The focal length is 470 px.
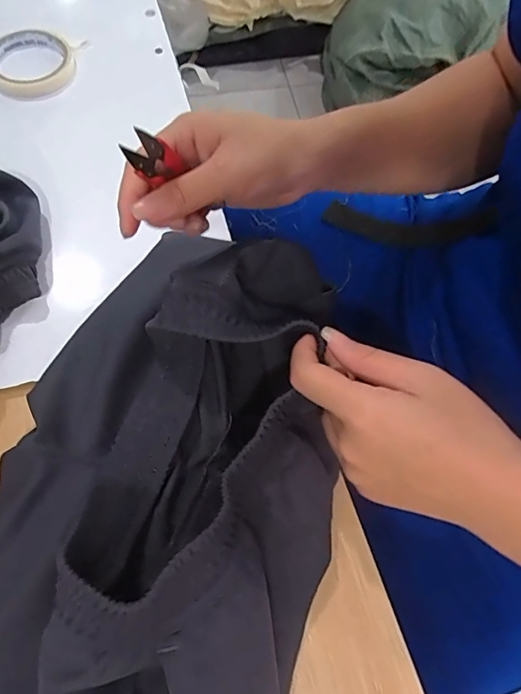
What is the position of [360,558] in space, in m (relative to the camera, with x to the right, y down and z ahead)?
(0.062, 0.142, 0.333)

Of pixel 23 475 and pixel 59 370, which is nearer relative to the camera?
pixel 23 475

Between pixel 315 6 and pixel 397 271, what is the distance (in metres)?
1.41

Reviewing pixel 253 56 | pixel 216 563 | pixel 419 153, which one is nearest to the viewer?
pixel 216 563

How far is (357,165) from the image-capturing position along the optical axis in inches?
12.54

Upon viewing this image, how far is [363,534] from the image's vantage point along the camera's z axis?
340mm

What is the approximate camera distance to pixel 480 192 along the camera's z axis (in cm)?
42.9

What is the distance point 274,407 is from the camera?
11.33 inches

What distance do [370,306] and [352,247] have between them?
0.194ft

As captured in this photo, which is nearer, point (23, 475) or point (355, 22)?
point (23, 475)

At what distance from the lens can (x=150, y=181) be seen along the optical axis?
0.836 ft

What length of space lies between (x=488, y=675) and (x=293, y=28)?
69.15 inches

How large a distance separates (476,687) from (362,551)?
18.2cm

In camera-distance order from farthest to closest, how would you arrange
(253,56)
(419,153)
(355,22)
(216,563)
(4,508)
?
(253,56), (355,22), (419,153), (4,508), (216,563)

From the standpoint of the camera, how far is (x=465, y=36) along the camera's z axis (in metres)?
1.29

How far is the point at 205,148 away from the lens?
0.861 ft

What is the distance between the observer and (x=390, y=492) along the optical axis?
26.9 centimetres

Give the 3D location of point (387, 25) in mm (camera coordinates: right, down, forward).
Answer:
(315, -854, 1278)

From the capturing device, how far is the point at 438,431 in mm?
243

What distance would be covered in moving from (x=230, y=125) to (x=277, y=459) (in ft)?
0.67

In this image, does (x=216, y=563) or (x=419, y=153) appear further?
(x=419, y=153)

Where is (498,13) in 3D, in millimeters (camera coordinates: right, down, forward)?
(582, -850, 1272)

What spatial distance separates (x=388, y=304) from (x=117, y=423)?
262mm
